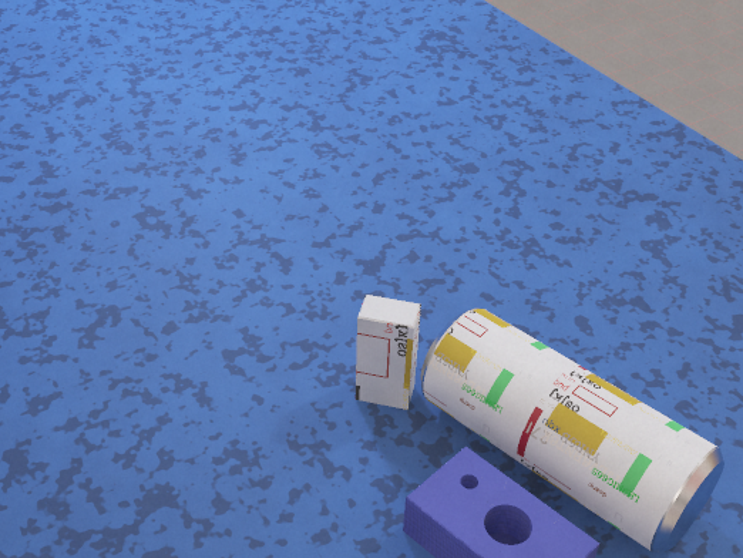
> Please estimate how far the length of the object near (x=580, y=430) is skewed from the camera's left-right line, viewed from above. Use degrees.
42 degrees
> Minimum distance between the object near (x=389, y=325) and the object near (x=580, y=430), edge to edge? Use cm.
0.5 cm
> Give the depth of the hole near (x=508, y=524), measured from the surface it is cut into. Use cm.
2.1 cm
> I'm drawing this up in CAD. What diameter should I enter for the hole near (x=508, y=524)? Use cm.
2.0 cm
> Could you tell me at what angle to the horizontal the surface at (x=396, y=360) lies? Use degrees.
90 degrees
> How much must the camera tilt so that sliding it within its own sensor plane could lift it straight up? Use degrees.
41 degrees
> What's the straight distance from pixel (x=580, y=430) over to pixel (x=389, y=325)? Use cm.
9.8 cm
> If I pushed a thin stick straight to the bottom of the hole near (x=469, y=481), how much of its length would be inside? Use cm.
0.9 cm
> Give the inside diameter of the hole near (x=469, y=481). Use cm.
0.8 cm
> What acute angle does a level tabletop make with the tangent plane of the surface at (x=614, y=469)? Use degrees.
51 degrees
